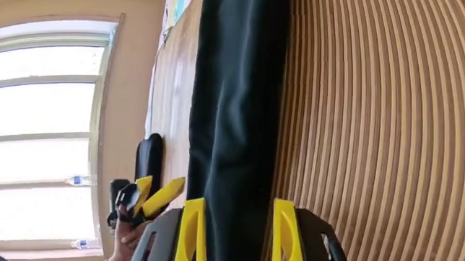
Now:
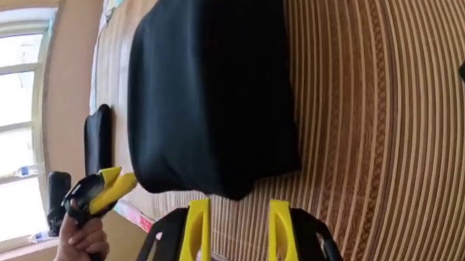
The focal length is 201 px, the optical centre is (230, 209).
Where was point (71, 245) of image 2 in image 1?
moved
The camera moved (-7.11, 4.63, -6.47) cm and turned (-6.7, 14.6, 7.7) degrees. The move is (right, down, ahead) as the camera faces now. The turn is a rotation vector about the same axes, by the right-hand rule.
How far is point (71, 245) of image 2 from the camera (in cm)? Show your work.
In image 1: it moved, so can't triangulate
Estimated depth: about 25.9 cm
